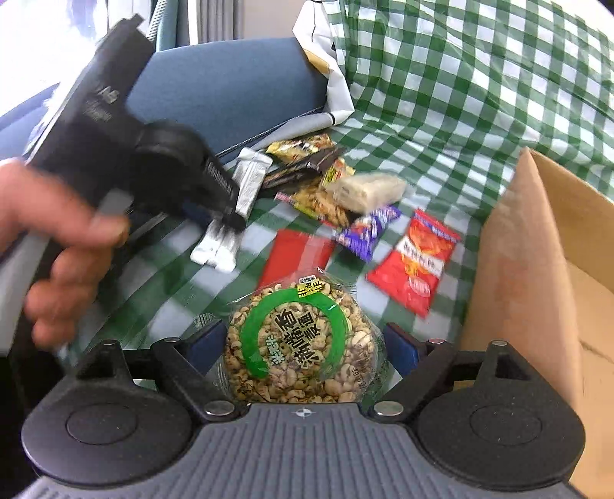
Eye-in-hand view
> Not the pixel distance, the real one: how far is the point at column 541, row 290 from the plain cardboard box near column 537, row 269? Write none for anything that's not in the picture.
~2 cm
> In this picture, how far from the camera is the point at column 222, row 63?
Its depth is about 28 cm.
